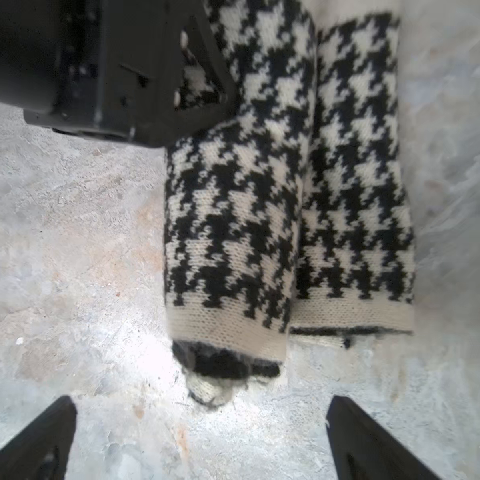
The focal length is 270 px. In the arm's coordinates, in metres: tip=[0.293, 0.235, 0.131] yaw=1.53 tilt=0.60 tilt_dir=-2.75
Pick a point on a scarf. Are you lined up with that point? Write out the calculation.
Scarf: pixel (243, 229)
Spot straight below the gripper: (221, 376)
Offset right in the picture ~ 0.008 m
Offset up in the picture ~ 0.064 m
Picture right, in the arm's axes = (cos(yaw), sin(yaw)) = (cos(1.53), sin(1.53)) = (0.041, 0.999)
Picture up, in the arm's axes = (-sin(yaw), cos(yaw)) = (-0.999, 0.041)
Move = offset right * picture right + offset up * picture up = 0.008 * (0.041, 0.999) + 0.064 * (-0.999, 0.041) = (-0.064, 0.011) m
Goal = tip + move = (0.293, 0.235) + (-0.064, 0.011) = (0.229, 0.246) m
Length of the move = sqrt((-0.064)**2 + 0.011**2) = 0.065 m
Lined up (within 0.02 m)? 0.065 >= 0.02, so no
